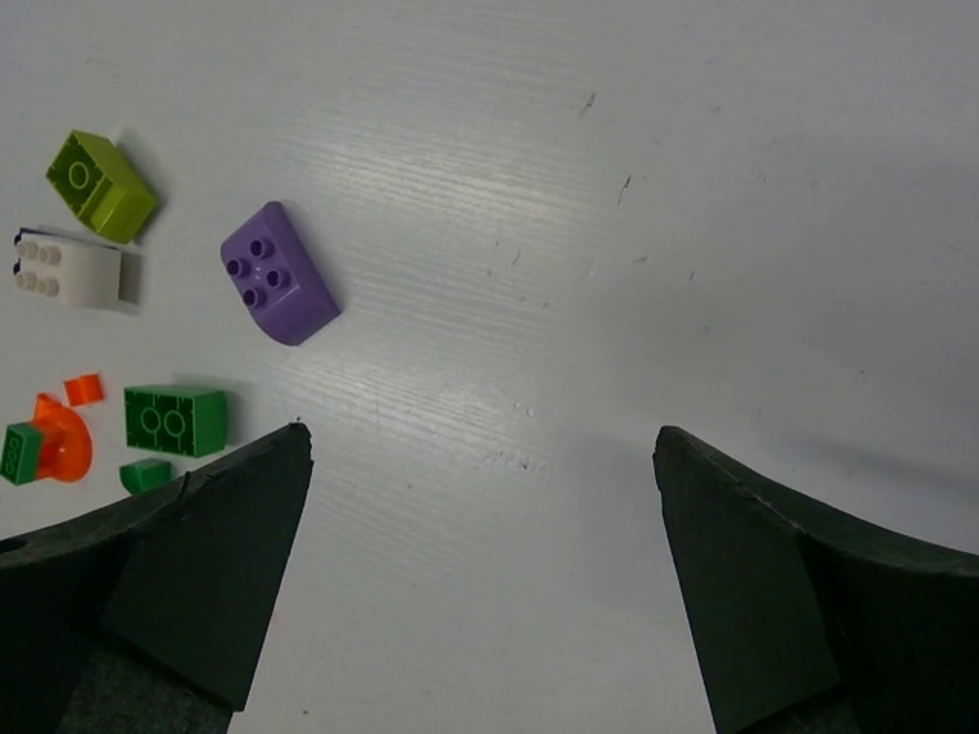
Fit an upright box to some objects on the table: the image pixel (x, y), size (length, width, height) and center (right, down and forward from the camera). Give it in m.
purple toy block: [276, 279]; [0.059, 0.036, 0.023]; [-0.097, -0.042, 0.281] m

